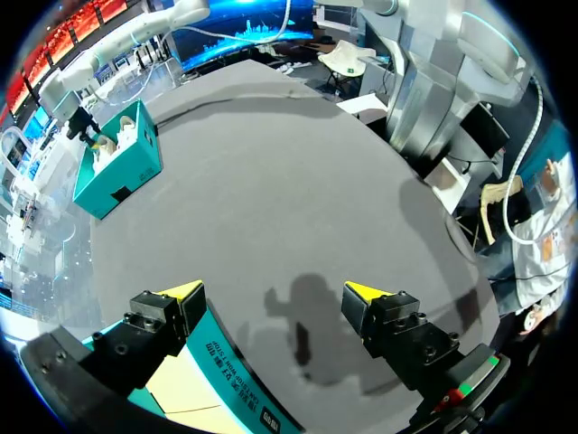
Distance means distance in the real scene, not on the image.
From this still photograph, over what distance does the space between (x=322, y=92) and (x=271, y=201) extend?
6.712 feet

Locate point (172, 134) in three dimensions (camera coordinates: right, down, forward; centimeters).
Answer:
(-39.4, -29.2, 55.2)

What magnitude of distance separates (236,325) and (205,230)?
21.0cm

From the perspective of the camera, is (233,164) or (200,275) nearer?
(200,275)

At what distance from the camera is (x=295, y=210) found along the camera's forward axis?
0.406 meters

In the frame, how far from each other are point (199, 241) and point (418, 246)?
49.4cm

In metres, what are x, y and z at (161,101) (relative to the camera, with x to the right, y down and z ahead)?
(-0.618, -0.582, 0.693)

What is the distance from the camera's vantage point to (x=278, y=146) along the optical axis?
48.5 centimetres

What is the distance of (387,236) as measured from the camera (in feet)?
1.214

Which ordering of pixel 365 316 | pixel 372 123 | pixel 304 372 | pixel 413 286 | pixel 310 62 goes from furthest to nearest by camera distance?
1. pixel 310 62
2. pixel 372 123
3. pixel 413 286
4. pixel 304 372
5. pixel 365 316

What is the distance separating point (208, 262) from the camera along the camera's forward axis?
36.5 centimetres

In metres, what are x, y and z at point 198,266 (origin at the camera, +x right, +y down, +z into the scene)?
(-0.177, 0.104, 0.362)

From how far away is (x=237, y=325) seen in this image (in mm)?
311

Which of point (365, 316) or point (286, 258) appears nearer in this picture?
point (365, 316)

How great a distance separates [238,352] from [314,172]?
0.425 metres

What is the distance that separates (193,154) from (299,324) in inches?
20.18

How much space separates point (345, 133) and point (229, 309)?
21.10 inches

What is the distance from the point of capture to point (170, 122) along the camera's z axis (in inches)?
23.11

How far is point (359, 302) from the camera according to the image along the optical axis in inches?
3.42

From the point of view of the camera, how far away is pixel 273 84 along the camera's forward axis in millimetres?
643

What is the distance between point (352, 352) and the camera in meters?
0.278

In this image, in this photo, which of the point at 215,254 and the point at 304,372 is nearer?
the point at 304,372

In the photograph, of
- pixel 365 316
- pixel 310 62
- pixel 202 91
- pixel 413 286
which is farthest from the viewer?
pixel 310 62
